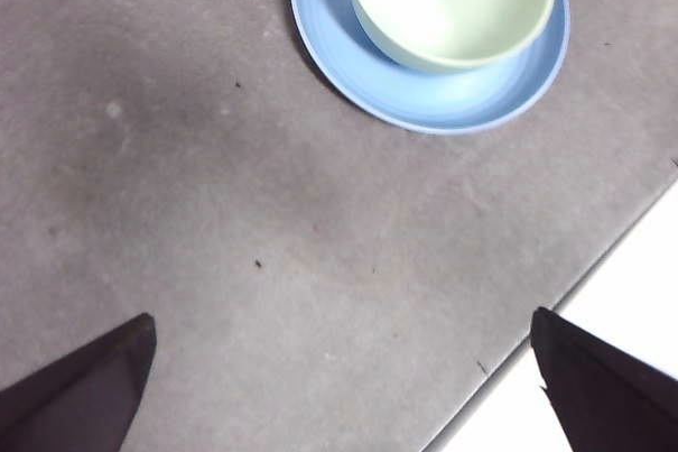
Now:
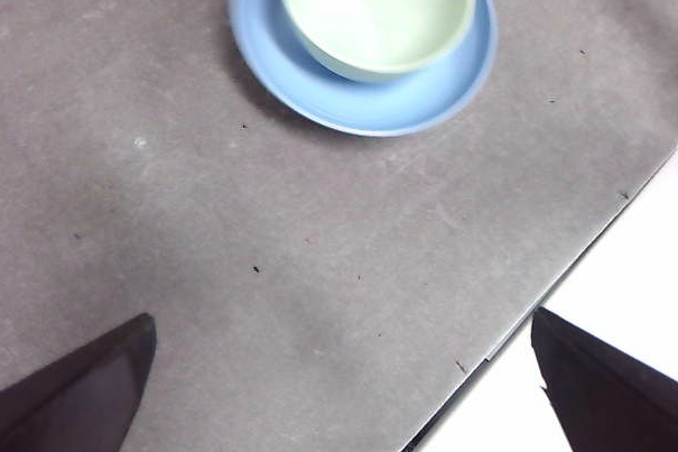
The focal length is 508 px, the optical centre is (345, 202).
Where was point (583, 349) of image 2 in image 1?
on the gripper
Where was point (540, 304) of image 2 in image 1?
[572, 295]
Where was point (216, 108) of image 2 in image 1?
[204, 61]
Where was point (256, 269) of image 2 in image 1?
[258, 264]
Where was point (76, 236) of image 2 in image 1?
[50, 230]
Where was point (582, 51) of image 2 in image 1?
out of view
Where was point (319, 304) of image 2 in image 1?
[329, 303]
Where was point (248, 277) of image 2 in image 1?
[249, 274]
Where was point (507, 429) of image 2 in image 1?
[527, 431]
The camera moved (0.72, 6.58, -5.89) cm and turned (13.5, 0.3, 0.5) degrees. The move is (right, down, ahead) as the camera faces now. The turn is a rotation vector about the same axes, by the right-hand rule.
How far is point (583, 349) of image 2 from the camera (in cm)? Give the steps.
In image 1: it moves with the camera, so can't triangulate
Depth ≈ 9.7 cm
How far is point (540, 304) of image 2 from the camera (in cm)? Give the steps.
In image 1: (572, 295)
Lens distortion: small
Corrected for the turn = (572, 295) rotated by (-13.5, -0.3, -0.5) degrees = (587, 424)
Shift in y = 424 - 304 = 120 px
Pixels from centre = 424 - 202 = 222 px
Depth = (focal length * move down - pixels from centre * move ahead) / shift = (508 * 6.58 - 222 * (-5.89)) / 120 = (3342.64 - (-1307.58)) / 120 = 4650.22 / 120 = 38.8 cm
